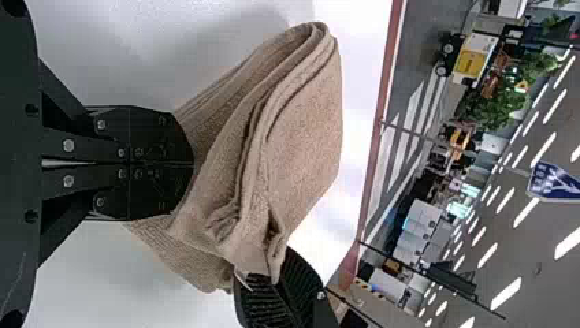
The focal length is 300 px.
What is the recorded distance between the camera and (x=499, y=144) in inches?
275.76

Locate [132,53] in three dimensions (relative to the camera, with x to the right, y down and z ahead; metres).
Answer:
(-0.111, -0.076, 0.205)

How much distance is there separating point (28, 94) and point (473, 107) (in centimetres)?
783.3

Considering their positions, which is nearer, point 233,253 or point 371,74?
point 233,253

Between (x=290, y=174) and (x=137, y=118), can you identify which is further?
(x=290, y=174)

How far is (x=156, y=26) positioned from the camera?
209 millimetres

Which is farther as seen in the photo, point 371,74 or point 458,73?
point 458,73

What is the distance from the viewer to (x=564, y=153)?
5.167 m

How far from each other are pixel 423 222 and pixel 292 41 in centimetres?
728.5

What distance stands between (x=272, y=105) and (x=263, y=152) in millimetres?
33

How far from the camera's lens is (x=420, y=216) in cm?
673.4

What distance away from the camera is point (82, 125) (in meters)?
0.143

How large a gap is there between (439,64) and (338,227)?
4705mm

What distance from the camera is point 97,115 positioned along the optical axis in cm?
14.7

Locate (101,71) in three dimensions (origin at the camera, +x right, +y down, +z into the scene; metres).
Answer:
(-0.127, -0.062, 0.199)

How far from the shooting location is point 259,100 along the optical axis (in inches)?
8.11

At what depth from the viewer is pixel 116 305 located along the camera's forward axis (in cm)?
28.5
